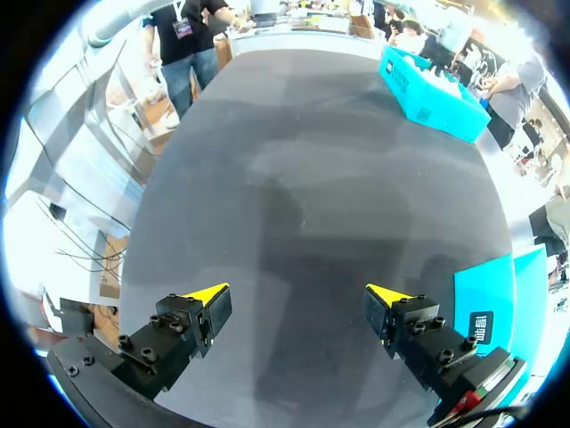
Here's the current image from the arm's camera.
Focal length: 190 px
For this image, determine the depth of the spot at (x=174, y=277). (in millimeters) Reply in plain English. I'd estimate 250 millimeters.
Checking: how far is the spot at (x=455, y=256) from my camera right now, in millimeters? Reply in plain English. I'd say 262 millimeters.
When you look at this picture and think about how far things are from the camera, which would you say is nearer, the spot at (x=337, y=345) or the spot at (x=172, y=139)? Reply in plain English. Going with the spot at (x=337, y=345).
Quick one: depth of the spot at (x=358, y=253), in millimeters? Reply in plain English. Looks like 270 millimeters.
What is the distance between the camera and the spot at (x=154, y=267), in millimeters? Reply in plain English. 254 millimeters from the camera.
camera to the spot at (x=331, y=292) distance pls
(in millimeters) Reply in plain English. About 249 millimeters from the camera.
